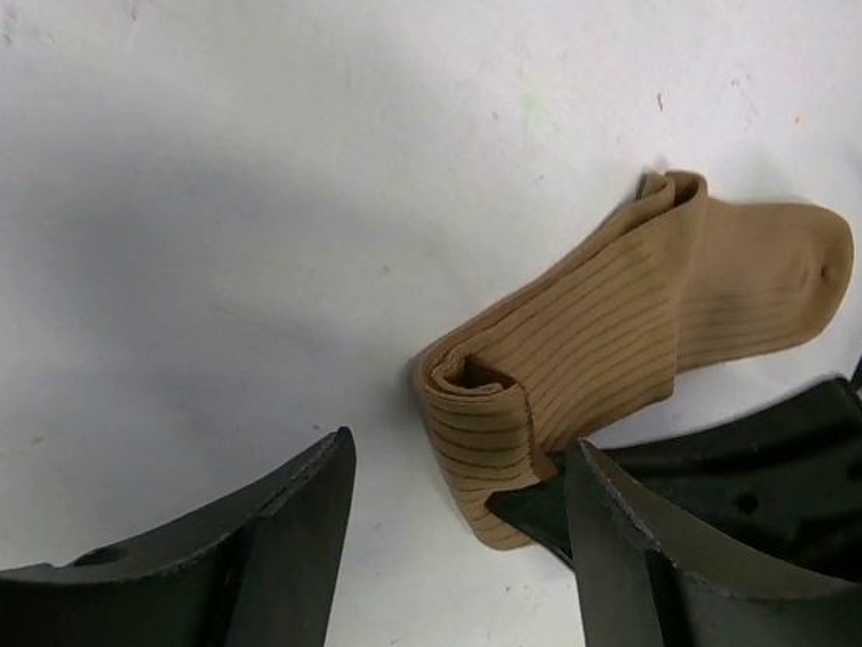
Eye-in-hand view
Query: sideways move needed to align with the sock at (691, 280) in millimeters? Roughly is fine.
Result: 93 millimeters to the right
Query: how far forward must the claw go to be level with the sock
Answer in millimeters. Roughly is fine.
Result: 116 millimeters
